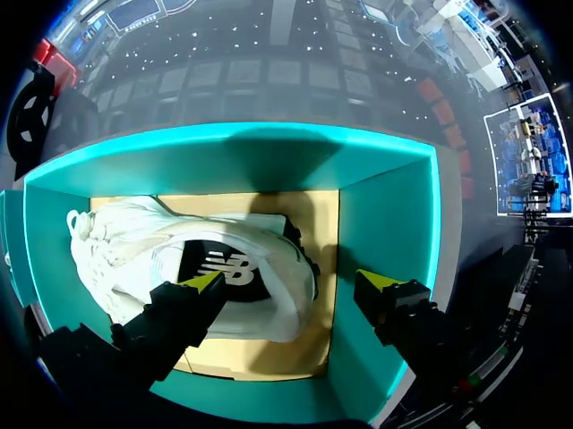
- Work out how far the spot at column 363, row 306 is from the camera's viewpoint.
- Approximately 3.7 in
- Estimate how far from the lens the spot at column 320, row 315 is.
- Approximately 8.0 in
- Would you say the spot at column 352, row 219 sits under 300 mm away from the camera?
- Yes
